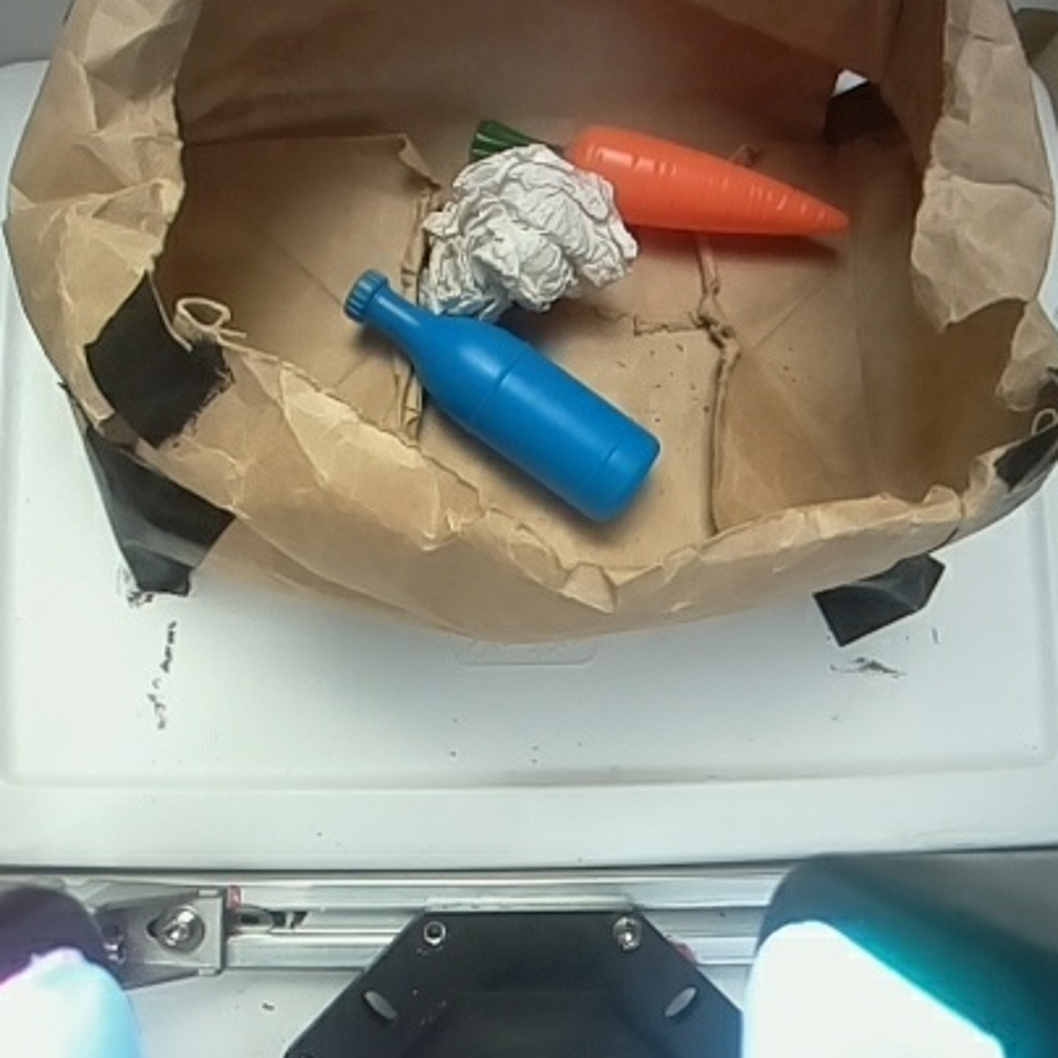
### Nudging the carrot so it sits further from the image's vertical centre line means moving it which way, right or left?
right

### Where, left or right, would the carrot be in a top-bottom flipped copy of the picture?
right

